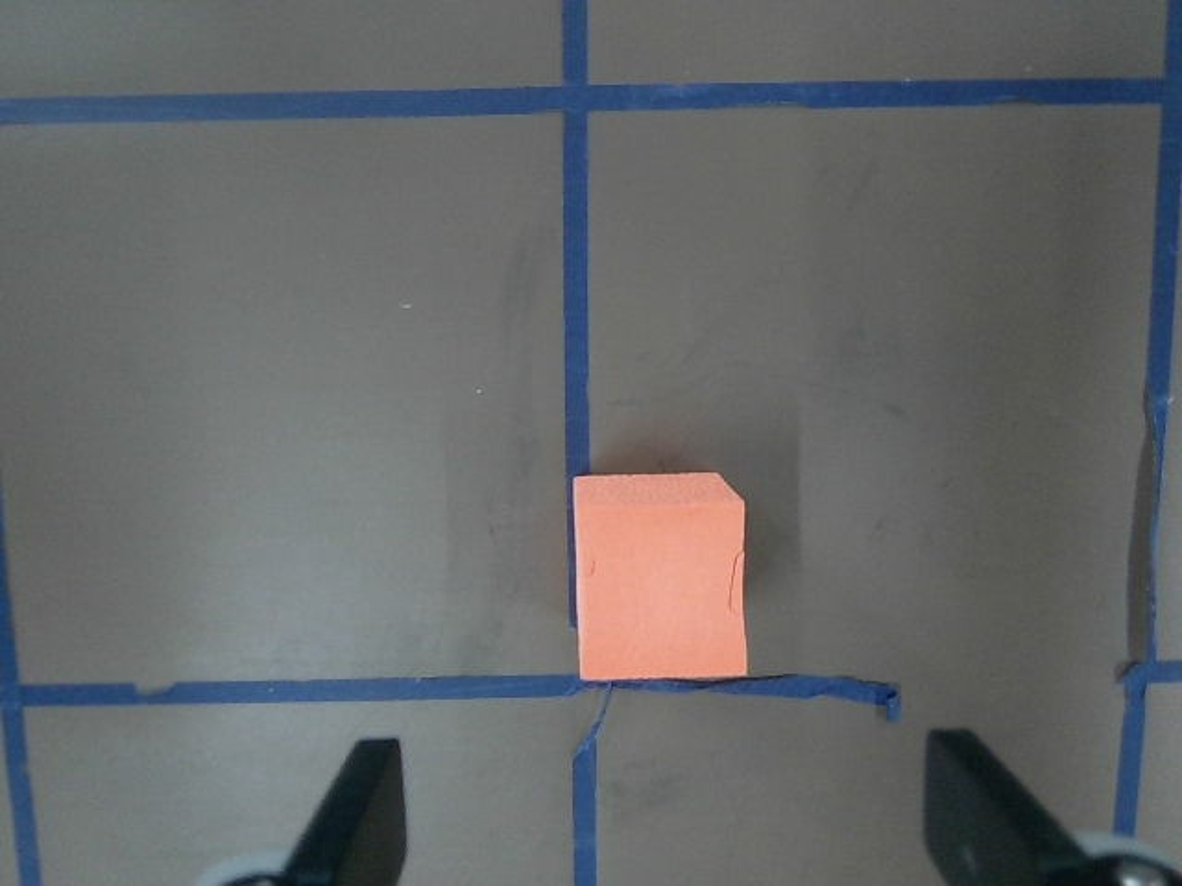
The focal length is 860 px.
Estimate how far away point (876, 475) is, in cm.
35.3
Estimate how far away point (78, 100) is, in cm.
33.2
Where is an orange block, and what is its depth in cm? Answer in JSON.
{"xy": [658, 536], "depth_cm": 29.8}
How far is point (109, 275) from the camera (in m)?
0.341
